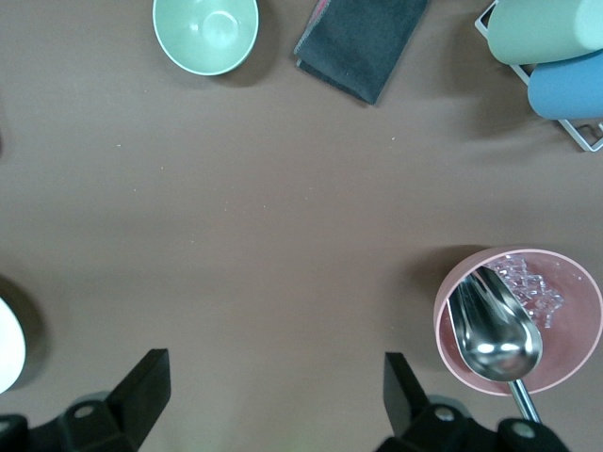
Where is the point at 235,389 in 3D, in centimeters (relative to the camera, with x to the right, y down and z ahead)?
(-11.1, 26.2, 58.7)

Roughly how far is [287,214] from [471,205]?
25.2 cm

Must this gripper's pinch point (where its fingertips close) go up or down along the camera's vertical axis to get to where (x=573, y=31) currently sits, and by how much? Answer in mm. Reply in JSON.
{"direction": "up", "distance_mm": 229}

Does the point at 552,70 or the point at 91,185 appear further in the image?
the point at 91,185

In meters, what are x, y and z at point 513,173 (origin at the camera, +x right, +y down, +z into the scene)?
(0.279, -0.072, 0.482)

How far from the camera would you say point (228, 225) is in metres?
0.518

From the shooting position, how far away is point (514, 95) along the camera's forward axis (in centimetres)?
45.8

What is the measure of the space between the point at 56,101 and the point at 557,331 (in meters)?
0.741

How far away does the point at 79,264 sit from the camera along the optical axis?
1.788ft

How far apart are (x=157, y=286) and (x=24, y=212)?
0.221 m

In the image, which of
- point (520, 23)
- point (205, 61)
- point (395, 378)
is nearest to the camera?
point (395, 378)

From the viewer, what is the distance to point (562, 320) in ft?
1.576

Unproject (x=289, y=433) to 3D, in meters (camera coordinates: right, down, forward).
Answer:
(-0.024, 0.344, 0.603)

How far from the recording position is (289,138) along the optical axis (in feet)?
1.588

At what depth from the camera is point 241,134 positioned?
0.485 m

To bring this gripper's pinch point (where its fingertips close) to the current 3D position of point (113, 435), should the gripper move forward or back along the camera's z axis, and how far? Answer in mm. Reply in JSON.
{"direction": "back", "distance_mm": 70}

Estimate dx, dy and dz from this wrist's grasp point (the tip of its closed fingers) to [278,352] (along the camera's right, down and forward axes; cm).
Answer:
(-2.9, 13.5, 40.2)

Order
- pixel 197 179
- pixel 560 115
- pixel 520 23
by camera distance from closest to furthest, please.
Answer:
pixel 520 23 < pixel 560 115 < pixel 197 179

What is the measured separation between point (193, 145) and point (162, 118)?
0.176ft

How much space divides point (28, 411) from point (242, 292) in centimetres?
44.4

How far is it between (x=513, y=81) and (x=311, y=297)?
39.1 centimetres

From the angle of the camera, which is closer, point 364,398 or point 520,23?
point 520,23

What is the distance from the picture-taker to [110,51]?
467 millimetres

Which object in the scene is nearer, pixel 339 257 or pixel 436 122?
pixel 436 122

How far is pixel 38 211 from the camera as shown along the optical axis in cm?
52.7

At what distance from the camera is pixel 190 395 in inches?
23.37

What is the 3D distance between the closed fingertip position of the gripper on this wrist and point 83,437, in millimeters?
84
